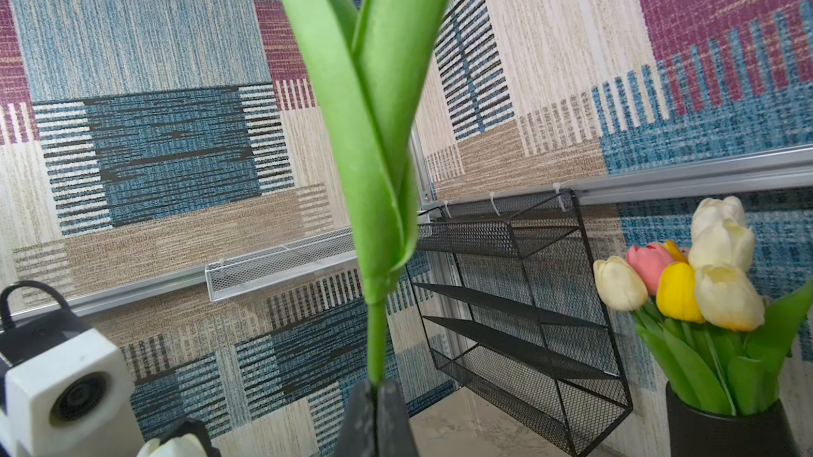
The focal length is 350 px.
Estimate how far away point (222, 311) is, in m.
0.670
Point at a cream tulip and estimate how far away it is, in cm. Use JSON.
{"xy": [733, 307], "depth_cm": 23.3}
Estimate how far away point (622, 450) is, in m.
0.529
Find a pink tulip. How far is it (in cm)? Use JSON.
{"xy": [650, 259], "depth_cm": 30.3}
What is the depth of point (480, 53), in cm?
60.6
